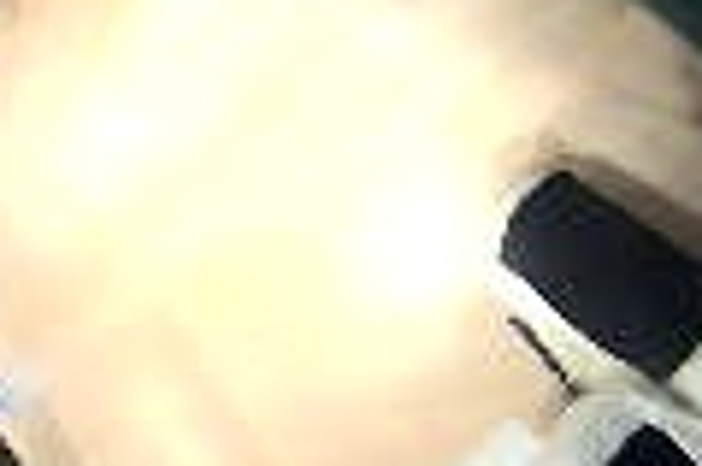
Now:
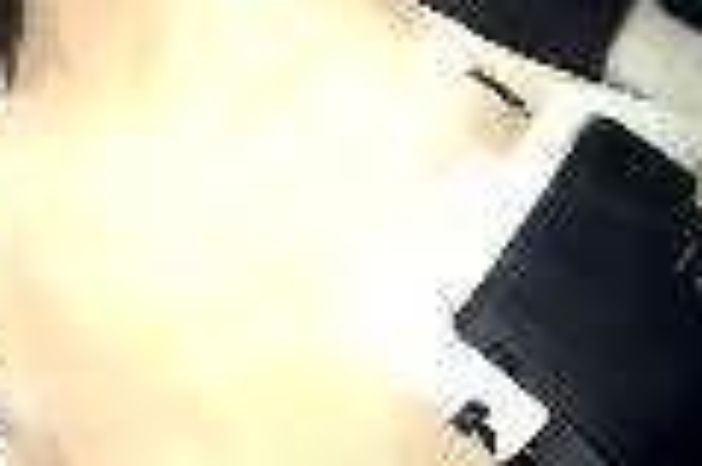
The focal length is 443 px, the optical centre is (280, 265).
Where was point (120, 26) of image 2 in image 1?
out of view
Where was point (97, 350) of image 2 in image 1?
[72, 308]
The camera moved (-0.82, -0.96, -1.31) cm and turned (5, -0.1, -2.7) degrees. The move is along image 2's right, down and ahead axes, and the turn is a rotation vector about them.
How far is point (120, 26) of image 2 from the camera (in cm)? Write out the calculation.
Same point in image 1: out of view, so can't triangulate
Depth by eye ≈ 12.0 cm
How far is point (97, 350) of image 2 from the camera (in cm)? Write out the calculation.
Same point in image 1: (72, 308)
Lens distortion: too large to triangulate
Depth by eye ≈ 21.2 cm
